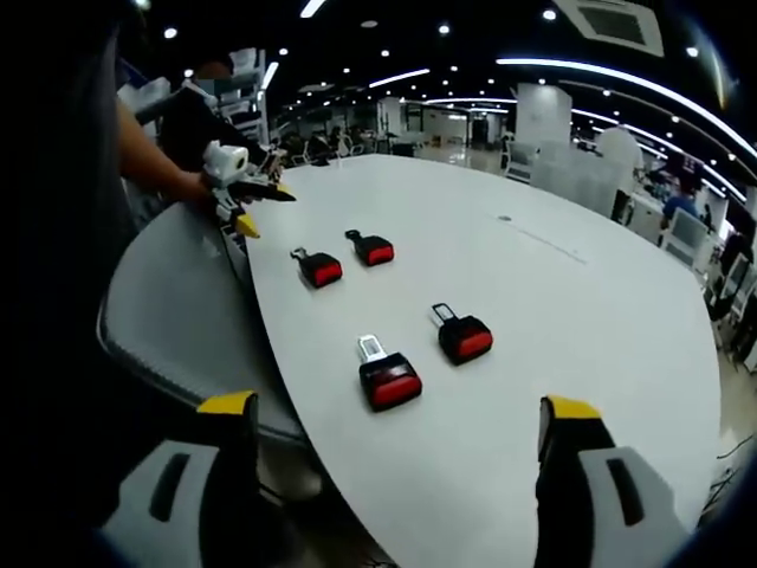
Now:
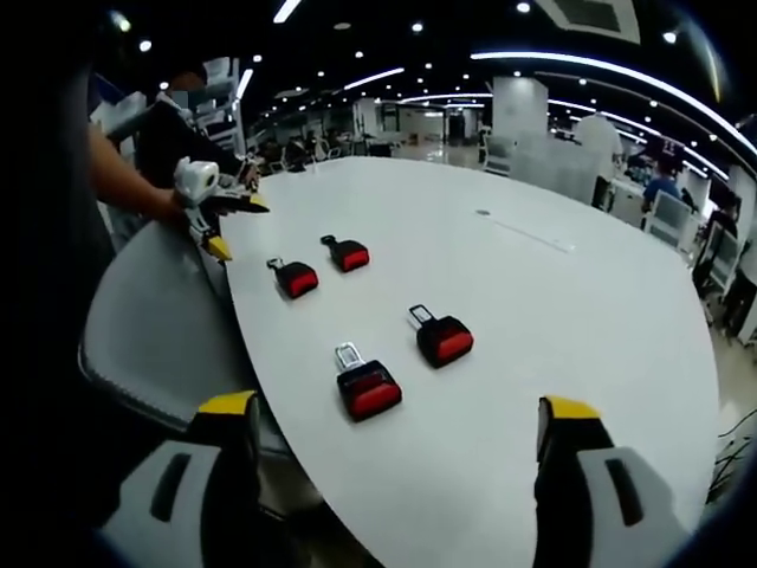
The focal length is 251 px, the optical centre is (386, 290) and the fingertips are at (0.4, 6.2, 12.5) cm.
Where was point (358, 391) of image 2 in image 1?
[379, 382]
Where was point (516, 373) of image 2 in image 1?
[531, 374]
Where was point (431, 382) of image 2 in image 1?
[450, 379]
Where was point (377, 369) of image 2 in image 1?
[400, 362]
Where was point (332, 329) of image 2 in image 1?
[356, 321]
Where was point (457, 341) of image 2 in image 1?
[477, 340]
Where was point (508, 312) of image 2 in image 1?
[526, 316]
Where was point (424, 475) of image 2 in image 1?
[439, 468]
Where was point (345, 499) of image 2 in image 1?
[359, 490]
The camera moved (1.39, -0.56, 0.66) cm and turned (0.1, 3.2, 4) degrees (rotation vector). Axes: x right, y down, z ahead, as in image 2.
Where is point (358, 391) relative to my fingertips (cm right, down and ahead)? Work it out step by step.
In image 1: (379, 382)
Lens distortion: too large to triangulate
Depth by eye ~ 20.6 cm
Right of the camera ~ -2.5 cm
Down from the camera ~ 8.8 cm
From the fingertips = (right, down, depth) - fingertips = (-2.5, 8.8, 20.6) - (0.4, 6.2, 12.5) = (-2.9, 2.6, 8.1) cm
Between the fingers? no
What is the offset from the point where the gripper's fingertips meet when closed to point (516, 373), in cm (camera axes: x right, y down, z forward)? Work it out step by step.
In image 1: (531, 374)
Lens distortion: too large to triangulate
Depth by eye ~ 23.3 cm
Right of the camera ~ 13.9 cm
Down from the camera ~ 8.9 cm
From the fingertips = (right, down, depth) - fingertips = (13.9, 8.9, 23.3) - (0.4, 6.2, 12.5) = (13.5, 2.7, 10.8) cm
Between the fingers? no
